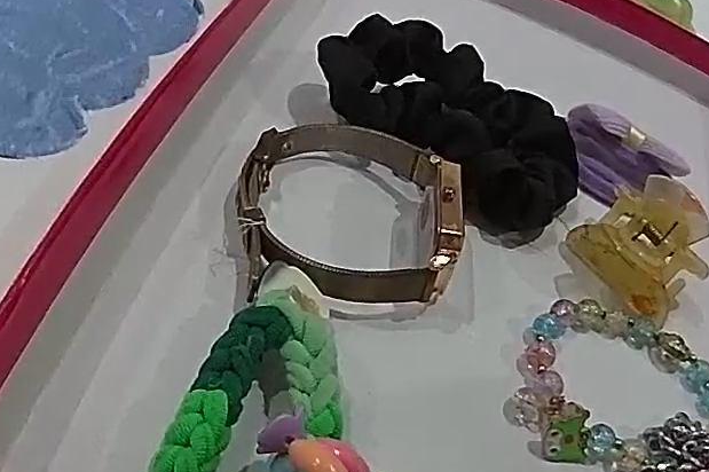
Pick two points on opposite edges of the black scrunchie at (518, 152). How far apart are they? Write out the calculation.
True span ≈ 8.6 cm
Opposite edges: (348, 34), (566, 204)
Span in pixels = √((566 - 348)² + (204 - 34)²) = 276 px
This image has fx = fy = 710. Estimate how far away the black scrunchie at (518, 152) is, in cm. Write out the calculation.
Depth = focal length × true span / span in pixels = 710 × 8.6 / 276 = 22.1 cm
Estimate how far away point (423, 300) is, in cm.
17.9
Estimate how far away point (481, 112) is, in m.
0.218
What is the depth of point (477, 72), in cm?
21.9
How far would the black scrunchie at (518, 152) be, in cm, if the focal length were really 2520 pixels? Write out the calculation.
Depth = focal length × true span / span in pixels = 2520 × 8.6 / 276 = 78.5 cm
